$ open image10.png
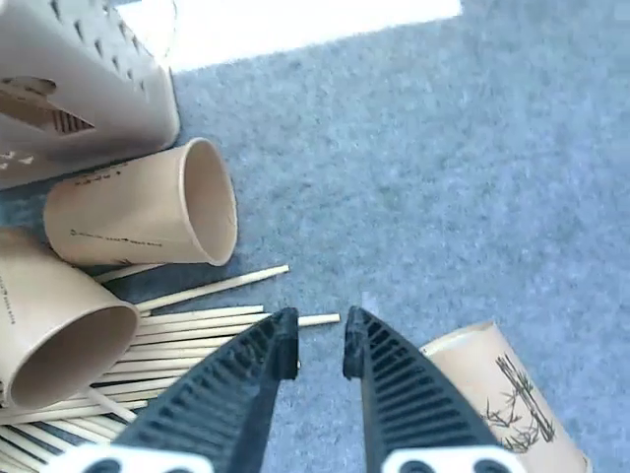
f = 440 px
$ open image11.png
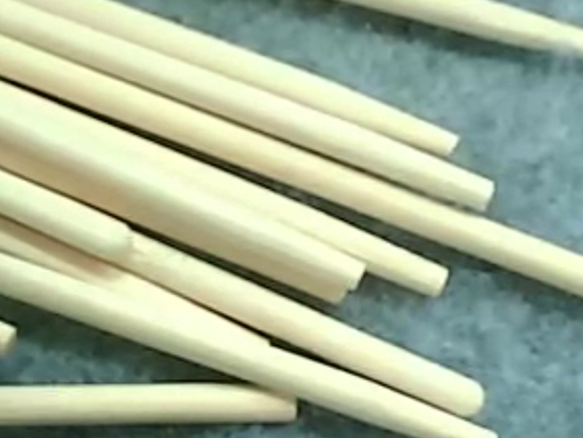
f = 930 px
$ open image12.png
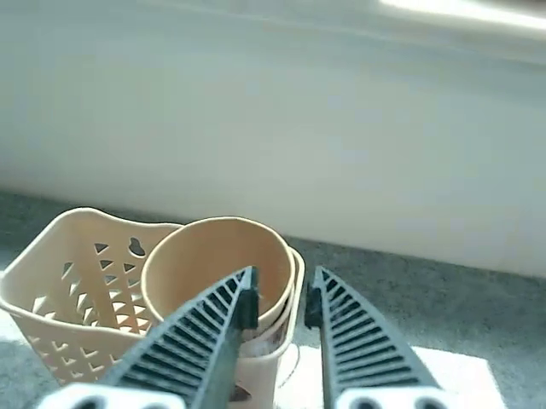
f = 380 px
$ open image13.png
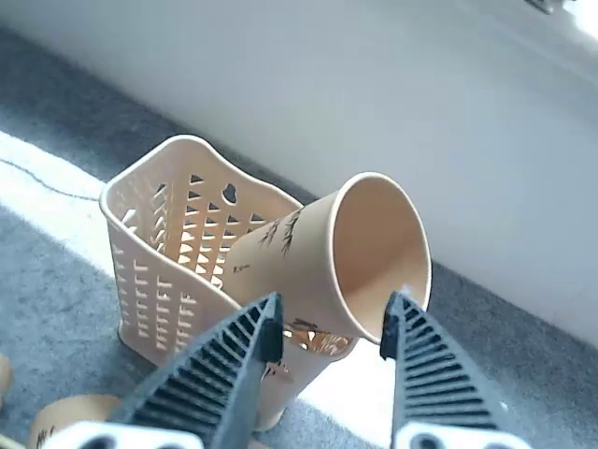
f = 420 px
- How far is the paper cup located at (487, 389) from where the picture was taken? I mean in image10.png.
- 22.9 centimetres.
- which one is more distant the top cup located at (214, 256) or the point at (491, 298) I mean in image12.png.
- The point at (491, 298).
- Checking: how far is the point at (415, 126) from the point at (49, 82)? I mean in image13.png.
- 38.1 centimetres.
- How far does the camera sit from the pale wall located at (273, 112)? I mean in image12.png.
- 36.2 centimetres.
